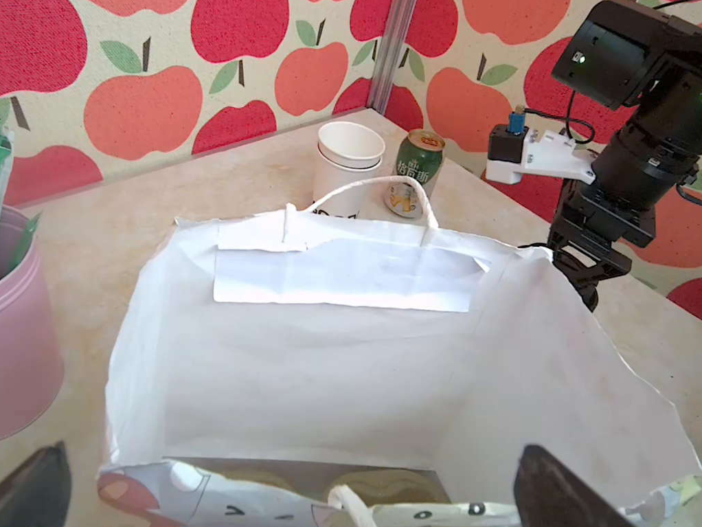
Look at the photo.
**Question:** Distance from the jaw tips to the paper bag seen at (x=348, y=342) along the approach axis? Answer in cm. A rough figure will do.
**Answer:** 16

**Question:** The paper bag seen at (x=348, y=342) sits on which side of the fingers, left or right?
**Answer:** right

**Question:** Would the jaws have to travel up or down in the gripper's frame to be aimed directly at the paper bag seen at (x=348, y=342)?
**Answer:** down

